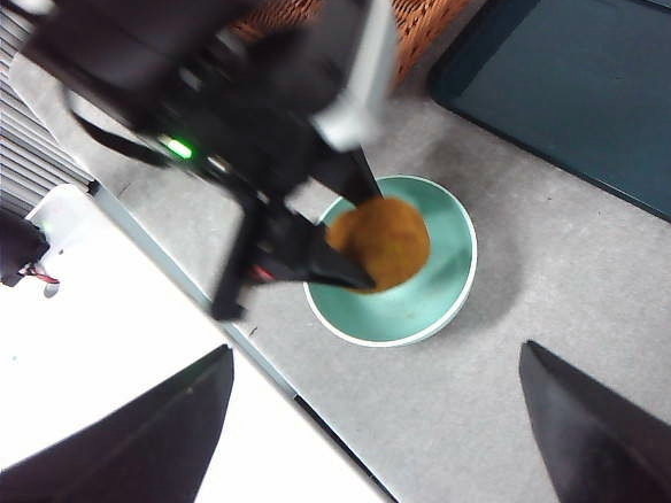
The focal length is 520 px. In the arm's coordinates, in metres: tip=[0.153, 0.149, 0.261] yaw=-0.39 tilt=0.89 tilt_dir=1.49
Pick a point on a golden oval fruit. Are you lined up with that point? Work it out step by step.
Golden oval fruit: at (377, 242)
Spot straight below the gripper: (507, 446)
Gap right in the picture ≈ -0.048 m
Gap up in the picture ≈ 0.097 m
Picture right, in the arm's axes = (cos(yaw), sin(yaw)) = (cos(-0.39), sin(-0.39)) = (0.925, -0.380)
Picture up, in the arm's axes = (-sin(yaw), cos(yaw)) = (0.380, 0.925)
Move = gap right × picture right + gap up × picture up = -0.048 × (0.925, -0.380) + 0.097 × (0.380, 0.925) = (-0.008, 0.108) m
Target = tip + move = (0.153, 0.149) + (-0.008, 0.108) = (0.145, 0.257) m
Distance to move = √((-0.008)² + 0.108²) = 0.108 m
Lined up (within 0.02 m)? 0.108 ≥ 0.02, so no
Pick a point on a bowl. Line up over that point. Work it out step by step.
Bowl: at (444, 287)
Spot straight below the gripper: (507, 446)
Gap right in the picture ≈ -0.031 m
Gap up in the picture ≈ 0.103 m
Picture right, in the arm's axes = (cos(yaw), sin(yaw)) = (cos(-0.39), sin(-0.39)) = (0.925, -0.380)
Picture up, in the arm's axes = (-sin(yaw), cos(yaw)) = (0.380, 0.925)
Move = gap right × picture right + gap up × picture up = -0.031 × (0.925, -0.380) + 0.103 × (0.380, 0.925) = (0.010, 0.107) m
Target = tip + move = (0.153, 0.149) + (0.010, 0.107) = (0.163, 0.256) m
Distance to move = √(0.010² + 0.107²) = 0.107 m
Lined up before moving (within 0.02 m)? 0.107 ≥ 0.02, so no
